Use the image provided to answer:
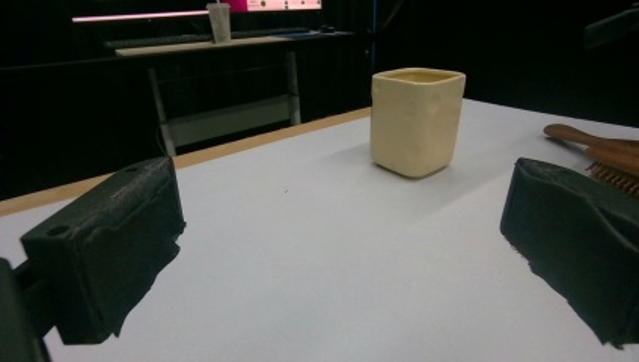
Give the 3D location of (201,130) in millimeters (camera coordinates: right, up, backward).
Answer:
(-643, 276, -1776)

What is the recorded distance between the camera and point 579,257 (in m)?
0.07

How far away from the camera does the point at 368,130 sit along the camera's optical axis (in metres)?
0.55

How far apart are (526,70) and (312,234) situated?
69.8cm

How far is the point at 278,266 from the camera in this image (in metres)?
0.26

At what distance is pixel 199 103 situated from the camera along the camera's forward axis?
2.06 meters

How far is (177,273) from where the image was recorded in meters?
0.26

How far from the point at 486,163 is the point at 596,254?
15.16 inches

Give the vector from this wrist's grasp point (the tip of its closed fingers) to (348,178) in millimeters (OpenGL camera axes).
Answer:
(25, 5, -282)

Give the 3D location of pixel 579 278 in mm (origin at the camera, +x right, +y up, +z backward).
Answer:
(54, -20, -68)

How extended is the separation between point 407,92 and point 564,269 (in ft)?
0.95

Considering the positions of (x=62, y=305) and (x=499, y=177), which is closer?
(x=62, y=305)

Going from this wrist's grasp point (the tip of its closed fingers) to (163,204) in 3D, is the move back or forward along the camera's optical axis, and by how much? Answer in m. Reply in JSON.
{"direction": "back", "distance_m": 0.032}

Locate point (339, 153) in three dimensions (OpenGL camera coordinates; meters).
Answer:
(0.029, 0.040, -0.465)

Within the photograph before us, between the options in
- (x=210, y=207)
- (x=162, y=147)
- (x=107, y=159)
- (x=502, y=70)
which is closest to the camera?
(x=210, y=207)

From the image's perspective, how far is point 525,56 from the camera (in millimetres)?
723

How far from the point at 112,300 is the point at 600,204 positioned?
0.10 metres

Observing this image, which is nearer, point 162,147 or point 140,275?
point 140,275

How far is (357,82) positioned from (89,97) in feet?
6.20

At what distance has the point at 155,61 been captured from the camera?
3.473ft

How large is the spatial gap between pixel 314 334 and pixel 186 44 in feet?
4.43

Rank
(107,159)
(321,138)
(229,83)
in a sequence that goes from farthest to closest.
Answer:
(229,83), (107,159), (321,138)

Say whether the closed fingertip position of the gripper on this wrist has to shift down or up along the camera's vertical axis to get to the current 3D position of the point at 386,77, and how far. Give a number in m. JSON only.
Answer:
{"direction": "up", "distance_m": 0.115}

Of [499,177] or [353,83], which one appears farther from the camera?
[353,83]

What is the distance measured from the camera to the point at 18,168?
149.0 cm

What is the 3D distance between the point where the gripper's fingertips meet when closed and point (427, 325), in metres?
0.14

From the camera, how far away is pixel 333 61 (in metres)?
2.54
